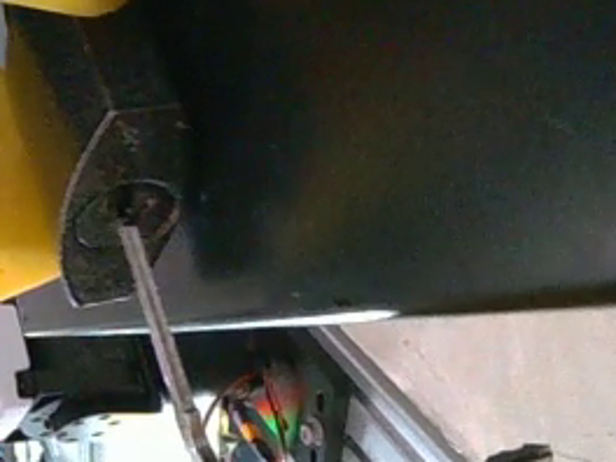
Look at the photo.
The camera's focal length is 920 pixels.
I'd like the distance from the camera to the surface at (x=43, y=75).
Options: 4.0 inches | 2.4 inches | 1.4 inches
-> 4.0 inches
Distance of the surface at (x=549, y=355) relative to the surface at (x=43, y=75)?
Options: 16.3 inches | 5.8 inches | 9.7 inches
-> 9.7 inches
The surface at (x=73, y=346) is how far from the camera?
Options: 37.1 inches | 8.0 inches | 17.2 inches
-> 17.2 inches
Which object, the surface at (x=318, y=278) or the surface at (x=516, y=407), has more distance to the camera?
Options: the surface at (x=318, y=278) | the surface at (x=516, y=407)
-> the surface at (x=516, y=407)
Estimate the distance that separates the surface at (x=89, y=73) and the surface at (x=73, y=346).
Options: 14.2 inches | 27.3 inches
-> 14.2 inches
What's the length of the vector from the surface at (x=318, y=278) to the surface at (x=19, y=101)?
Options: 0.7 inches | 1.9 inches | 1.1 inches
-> 1.9 inches
